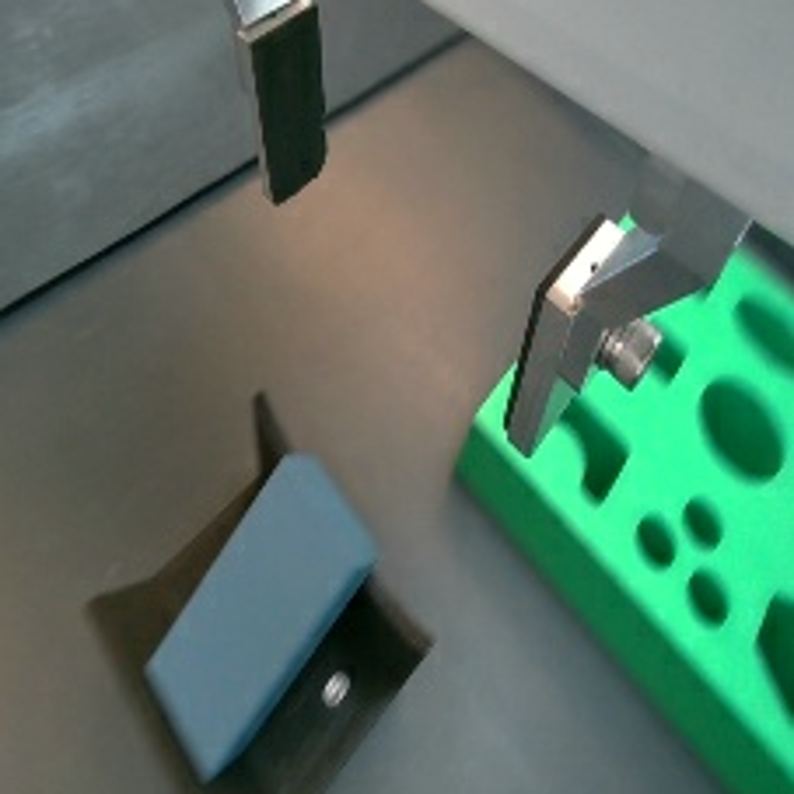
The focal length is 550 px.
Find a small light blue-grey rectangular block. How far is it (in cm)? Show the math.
Pixel: (299, 554)
Edge pixels: (204, 583), (309, 653)
Apparent size = √((309 − 204)² + (653 − 583)²) = 126 px
Actual size ≈ 5.3 cm
Depth = focal length × actual size / apparent size = 550 × 5.3 / 126 = 23.1 cm
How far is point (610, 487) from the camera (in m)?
0.304
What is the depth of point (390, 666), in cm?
27.4
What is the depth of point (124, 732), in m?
0.266
